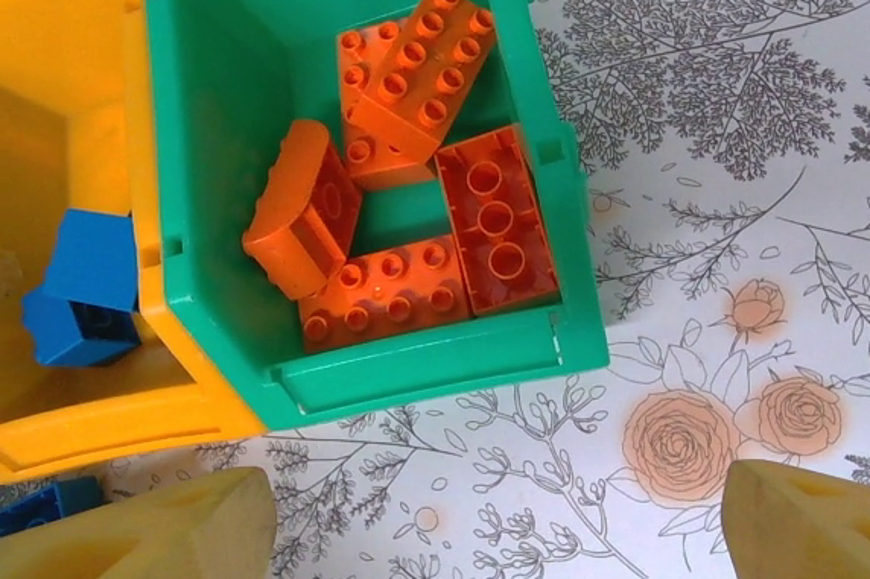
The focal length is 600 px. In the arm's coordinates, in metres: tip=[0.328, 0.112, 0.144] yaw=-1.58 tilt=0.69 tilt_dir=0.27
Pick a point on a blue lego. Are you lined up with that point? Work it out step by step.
Blue lego: pixel (29, 503)
Spot straight below the gripper: (575, 439)
Offset right in the image ≈ -0.215 m
Offset up in the image ≈ -0.024 m
Image right, in the arm's axes = (cos(yaw), sin(yaw)) = (cos(-1.58), sin(-1.58)) = (-0.009, -1.000)
Image up, in the arm's axes = (-sin(yaw), cos(yaw)) = (1.000, -0.009)
Move = offset right · image right + offset up · image up = -0.215 · (-0.009, -1.000) + (-0.024) · (1.000, -0.009) = (-0.022, 0.215) m
Goal = tip + move = (0.328, 0.112) + (-0.022, 0.215) = (0.306, 0.327) m
Distance to move = √((-0.022)² + 0.215²) = 0.216 m
Lined up (within 0.02 m)? 0.216 ≥ 0.02, so no
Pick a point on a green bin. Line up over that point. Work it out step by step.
Green bin: pixel (426, 365)
Spot straight below the gripper: (575, 439)
Offset right in the image ≈ -0.042 m
Offset up in the image ≈ 0.026 m
Image right, in the arm's axes = (cos(yaw), sin(yaw)) = (cos(-1.58), sin(-1.58)) = (-0.009, -1.000)
Image up, in the arm's axes = (-sin(yaw), cos(yaw)) = (1.000, -0.009)
Move = offset right · image right + offset up · image up = -0.042 · (-0.009, -1.000) + 0.026 · (1.000, -0.009) = (0.026, 0.042) m
Goal = tip + move = (0.328, 0.112) + (0.026, 0.042) = (0.354, 0.154) m
Distance to move = √(0.026² + 0.042²) = 0.049 m
Already lined up (within 0.02 m)? 0.049 ≥ 0.02, so no
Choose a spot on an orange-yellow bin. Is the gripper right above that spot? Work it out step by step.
Orange-yellow bin: pixel (76, 38)
Spot straight below the gripper: (575, 439)
Offset right in the image ≈ -0.187 m
Offset up in the image ≈ 0.158 m
Image right, in the arm's axes = (cos(yaw), sin(yaw)) = (cos(-1.58), sin(-1.58)) = (-0.009, -1.000)
Image up, in the arm's axes = (-sin(yaw), cos(yaw)) = (1.000, -0.009)
Move = offset right · image right + offset up · image up = -0.187 · (-0.009, -1.000) + 0.158 · (1.000, -0.009) = (0.160, 0.186) m
Goal = tip + move = (0.328, 0.112) + (0.160, 0.186) = (0.488, 0.298) m
Distance to move = √(0.160² + 0.186²) = 0.245 m
Lined up (within 0.02 m)? 0.245 ≥ 0.02, so no
